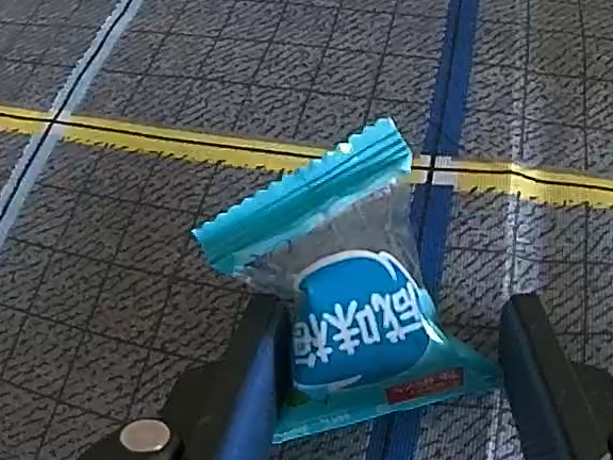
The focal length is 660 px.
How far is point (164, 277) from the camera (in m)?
0.134
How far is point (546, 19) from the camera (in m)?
0.186
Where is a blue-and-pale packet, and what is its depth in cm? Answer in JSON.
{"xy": [327, 240], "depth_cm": 11.5}
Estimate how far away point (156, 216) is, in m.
0.144
